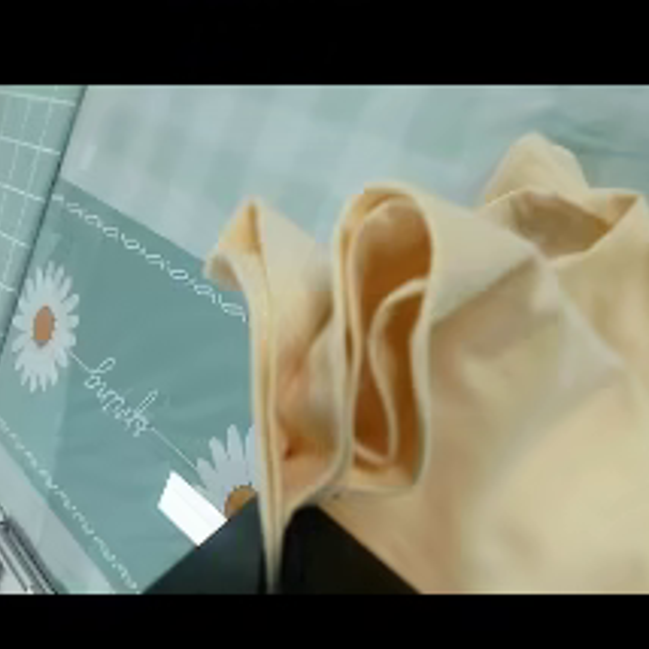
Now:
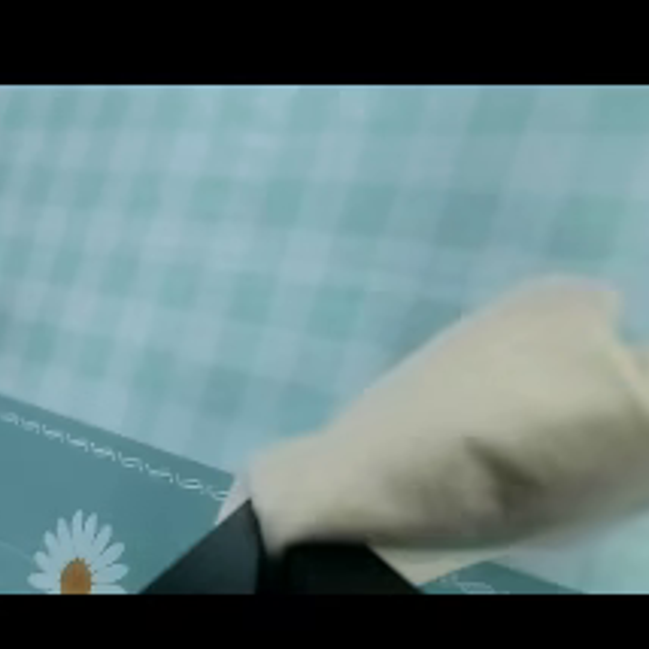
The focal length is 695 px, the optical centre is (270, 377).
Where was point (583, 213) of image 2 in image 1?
out of view
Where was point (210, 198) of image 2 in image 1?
out of view
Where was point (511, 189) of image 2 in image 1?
out of view
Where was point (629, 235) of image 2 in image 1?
out of view
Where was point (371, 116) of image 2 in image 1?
out of view
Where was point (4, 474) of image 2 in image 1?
[163, 361]
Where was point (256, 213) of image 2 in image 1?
out of view
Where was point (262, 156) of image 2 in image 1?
out of view
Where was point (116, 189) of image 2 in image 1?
out of view
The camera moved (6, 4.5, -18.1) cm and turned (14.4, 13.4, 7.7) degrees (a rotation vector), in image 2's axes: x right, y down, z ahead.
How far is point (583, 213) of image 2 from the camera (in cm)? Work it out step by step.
In image 1: out of view, so can't triangulate
Estimated depth ≈ 43.3 cm
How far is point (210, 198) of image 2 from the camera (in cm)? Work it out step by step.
In image 1: out of view, so can't triangulate
Estimated depth ≈ 59.9 cm
